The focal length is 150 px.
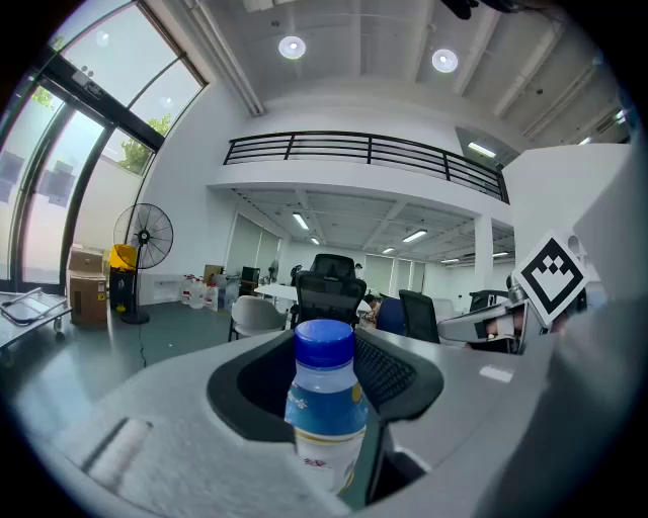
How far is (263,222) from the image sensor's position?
17.157 ft

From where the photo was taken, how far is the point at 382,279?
5852mm

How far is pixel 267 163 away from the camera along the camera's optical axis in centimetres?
241.3

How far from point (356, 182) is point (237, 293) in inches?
145.31

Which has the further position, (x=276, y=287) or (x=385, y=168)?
(x=385, y=168)

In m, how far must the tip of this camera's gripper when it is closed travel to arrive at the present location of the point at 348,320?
1.12

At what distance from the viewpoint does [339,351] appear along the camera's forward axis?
3.31 inches

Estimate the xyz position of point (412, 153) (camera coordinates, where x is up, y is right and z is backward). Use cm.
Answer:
(194.9, 168.4, -231.0)

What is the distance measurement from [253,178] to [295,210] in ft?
4.86

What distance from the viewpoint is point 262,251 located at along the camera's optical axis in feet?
18.44

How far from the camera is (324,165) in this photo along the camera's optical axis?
2.27 m

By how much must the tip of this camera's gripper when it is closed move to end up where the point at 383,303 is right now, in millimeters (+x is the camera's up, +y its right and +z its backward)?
(-498, 703, -1586)

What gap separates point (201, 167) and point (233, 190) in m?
1.07

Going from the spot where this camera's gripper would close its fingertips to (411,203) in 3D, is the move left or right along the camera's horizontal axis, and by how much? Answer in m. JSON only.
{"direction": "right", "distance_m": 1.780}

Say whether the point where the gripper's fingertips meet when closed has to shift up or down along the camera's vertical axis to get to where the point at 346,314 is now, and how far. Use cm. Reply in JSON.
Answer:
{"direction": "down", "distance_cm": 39.2}

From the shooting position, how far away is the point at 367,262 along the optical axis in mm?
5969

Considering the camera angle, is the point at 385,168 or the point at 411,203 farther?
the point at 411,203

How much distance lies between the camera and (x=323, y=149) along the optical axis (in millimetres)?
2533

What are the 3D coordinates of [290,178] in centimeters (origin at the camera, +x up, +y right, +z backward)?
(129.1, -54.4, -233.5)

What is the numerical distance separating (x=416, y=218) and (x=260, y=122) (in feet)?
14.56

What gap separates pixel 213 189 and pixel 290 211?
80.10 inches

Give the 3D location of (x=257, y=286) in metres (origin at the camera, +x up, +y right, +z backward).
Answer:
(-0.923, -1.982, -4.382)

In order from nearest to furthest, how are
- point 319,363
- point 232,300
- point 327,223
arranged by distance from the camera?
point 319,363, point 232,300, point 327,223

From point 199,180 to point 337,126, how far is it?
298.8 centimetres

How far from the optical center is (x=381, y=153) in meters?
2.39

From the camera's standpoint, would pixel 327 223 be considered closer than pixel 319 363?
No

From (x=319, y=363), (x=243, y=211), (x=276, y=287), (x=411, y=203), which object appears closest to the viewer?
(x=319, y=363)
